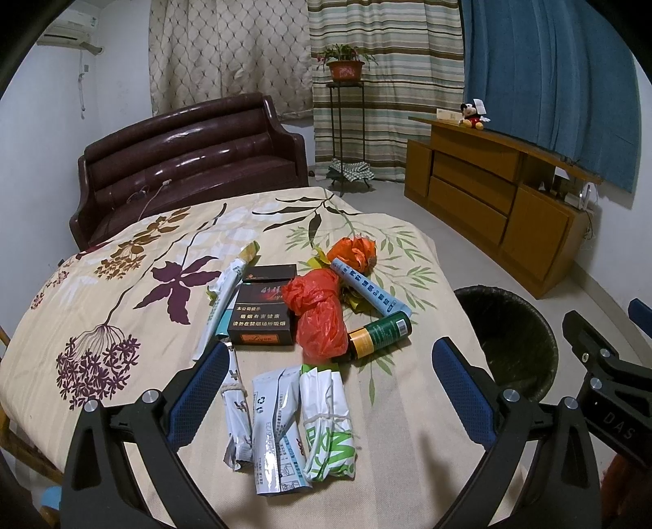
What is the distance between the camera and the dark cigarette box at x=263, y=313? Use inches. 8.2 inches
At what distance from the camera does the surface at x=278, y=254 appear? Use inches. 12.4 inches
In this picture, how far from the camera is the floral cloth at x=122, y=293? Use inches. 10.3 inches
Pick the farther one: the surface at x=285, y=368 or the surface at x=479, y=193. the surface at x=479, y=193
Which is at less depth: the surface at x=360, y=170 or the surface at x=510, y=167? the surface at x=510, y=167
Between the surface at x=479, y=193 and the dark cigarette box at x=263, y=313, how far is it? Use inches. 55.9 inches
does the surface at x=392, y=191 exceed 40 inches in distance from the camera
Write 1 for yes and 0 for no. 1
